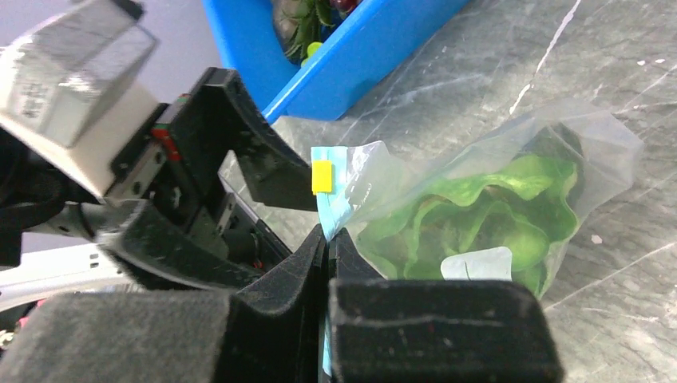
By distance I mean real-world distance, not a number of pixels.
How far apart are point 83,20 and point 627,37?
0.36m

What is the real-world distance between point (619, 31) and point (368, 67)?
22.3 cm

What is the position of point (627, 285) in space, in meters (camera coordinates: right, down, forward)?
(0.220, 0.074, 0.266)

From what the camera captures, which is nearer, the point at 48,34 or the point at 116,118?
the point at 48,34

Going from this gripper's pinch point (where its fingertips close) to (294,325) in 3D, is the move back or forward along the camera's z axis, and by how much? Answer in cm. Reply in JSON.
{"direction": "back", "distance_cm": 10.0}

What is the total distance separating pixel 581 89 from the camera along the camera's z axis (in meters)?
0.30

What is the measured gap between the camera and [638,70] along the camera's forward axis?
27.3 centimetres

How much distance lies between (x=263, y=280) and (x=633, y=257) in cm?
30.5

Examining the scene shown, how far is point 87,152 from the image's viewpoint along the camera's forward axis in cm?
13.4

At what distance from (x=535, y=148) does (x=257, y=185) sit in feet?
0.81

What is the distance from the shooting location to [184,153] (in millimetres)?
177

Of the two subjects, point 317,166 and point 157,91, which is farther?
point 157,91

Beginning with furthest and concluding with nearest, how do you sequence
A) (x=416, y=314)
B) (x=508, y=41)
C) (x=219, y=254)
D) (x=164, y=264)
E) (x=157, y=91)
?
(x=157, y=91), (x=508, y=41), (x=219, y=254), (x=164, y=264), (x=416, y=314)

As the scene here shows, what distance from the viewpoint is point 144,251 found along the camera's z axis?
13.3cm

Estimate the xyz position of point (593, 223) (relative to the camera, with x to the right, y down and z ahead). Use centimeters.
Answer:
(20.5, 2.7, 28.3)

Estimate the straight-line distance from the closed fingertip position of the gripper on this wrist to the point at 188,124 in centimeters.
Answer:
9.7

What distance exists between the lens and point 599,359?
27.3 cm

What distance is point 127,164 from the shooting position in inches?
6.10

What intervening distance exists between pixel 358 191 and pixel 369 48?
240 mm

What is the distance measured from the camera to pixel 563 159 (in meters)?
0.30

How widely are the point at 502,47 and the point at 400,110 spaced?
0.12 m

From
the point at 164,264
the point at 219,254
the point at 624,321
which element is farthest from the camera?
the point at 624,321

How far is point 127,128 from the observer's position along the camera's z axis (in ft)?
0.50

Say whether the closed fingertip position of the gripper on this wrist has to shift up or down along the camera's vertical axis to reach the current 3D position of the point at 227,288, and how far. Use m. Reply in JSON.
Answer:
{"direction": "down", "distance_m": 0.027}

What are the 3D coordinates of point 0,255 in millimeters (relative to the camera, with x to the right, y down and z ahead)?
(-200, 38, 199)

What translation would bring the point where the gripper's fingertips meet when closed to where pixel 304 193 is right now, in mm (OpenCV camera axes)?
(-22, -16, 91)

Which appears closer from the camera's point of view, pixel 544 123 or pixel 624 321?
pixel 624 321
